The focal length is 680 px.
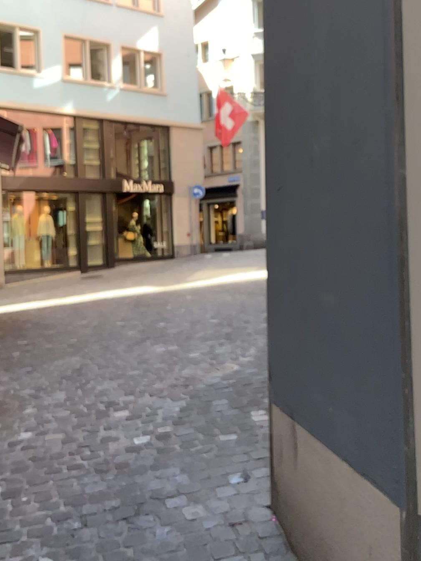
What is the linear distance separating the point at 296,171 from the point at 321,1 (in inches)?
21.0

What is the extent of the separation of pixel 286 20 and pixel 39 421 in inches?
109

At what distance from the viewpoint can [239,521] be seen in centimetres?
261

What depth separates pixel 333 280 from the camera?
192 cm

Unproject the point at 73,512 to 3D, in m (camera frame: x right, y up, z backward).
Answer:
(-0.54, -0.92, -2.79)

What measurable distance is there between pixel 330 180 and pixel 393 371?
588mm

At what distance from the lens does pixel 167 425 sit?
3.74m

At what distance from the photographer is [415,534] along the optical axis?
1576 mm

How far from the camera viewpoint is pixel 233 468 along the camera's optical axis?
305 cm

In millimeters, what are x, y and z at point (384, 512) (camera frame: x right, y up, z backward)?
(422, -563, -1683)

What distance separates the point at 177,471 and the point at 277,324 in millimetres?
1002

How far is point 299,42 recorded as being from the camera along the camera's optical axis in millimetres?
2089

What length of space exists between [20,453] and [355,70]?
266cm

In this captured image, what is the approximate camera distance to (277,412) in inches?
100

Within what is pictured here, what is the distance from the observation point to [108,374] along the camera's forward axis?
4971 mm

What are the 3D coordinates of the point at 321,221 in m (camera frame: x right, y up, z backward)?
(0.33, 0.18, -1.99)

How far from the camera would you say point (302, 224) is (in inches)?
85.3
